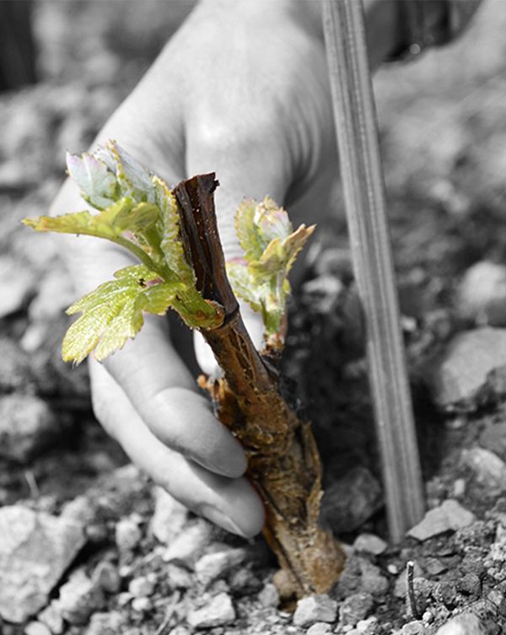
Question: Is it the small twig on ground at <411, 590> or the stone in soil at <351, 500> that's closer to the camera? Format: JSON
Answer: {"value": "small twig on ground"}

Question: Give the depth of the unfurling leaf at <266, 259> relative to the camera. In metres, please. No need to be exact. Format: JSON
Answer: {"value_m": 0.47}

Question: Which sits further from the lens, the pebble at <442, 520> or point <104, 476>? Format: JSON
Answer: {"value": "point <104, 476>"}

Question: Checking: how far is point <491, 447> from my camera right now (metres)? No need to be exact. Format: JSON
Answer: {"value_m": 0.57}

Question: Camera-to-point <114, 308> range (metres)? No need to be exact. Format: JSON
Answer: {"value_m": 0.44}

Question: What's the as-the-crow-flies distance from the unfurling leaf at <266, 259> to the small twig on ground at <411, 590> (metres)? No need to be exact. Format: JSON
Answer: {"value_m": 0.12}

